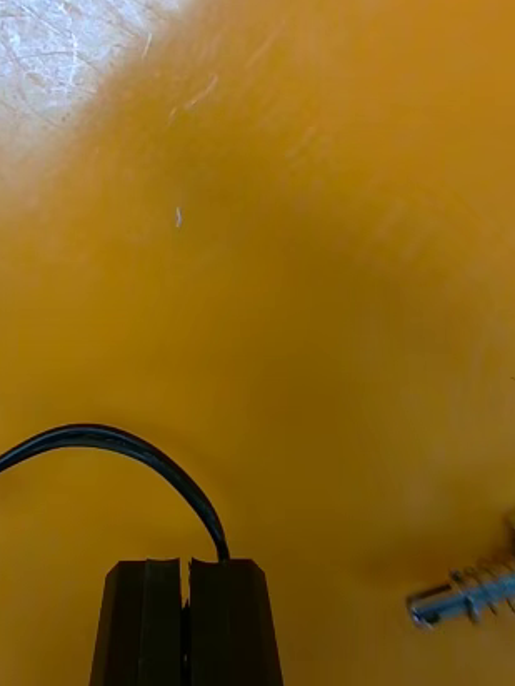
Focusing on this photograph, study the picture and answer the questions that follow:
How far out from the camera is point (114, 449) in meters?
0.116

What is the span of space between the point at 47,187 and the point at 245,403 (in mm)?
50

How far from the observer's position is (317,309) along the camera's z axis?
11.4 cm

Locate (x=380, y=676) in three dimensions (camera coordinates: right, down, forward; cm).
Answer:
(2.3, 6.3, 13.4)

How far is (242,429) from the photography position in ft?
0.388

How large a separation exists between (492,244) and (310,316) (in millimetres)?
33

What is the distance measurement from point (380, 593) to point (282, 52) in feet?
0.323

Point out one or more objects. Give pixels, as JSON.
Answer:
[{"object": "black cable", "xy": [95, 438]}]

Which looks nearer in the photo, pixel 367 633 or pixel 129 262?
pixel 129 262

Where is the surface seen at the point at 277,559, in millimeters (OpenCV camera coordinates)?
(3, 39, 126)

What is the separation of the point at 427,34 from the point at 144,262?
5.9 centimetres

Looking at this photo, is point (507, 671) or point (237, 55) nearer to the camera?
point (237, 55)

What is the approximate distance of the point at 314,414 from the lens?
119 millimetres

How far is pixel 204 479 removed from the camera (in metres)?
0.120

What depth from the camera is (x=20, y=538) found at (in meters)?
0.119

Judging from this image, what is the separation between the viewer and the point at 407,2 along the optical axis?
0.103m

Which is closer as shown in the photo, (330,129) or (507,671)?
(330,129)

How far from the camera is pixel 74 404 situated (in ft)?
0.372
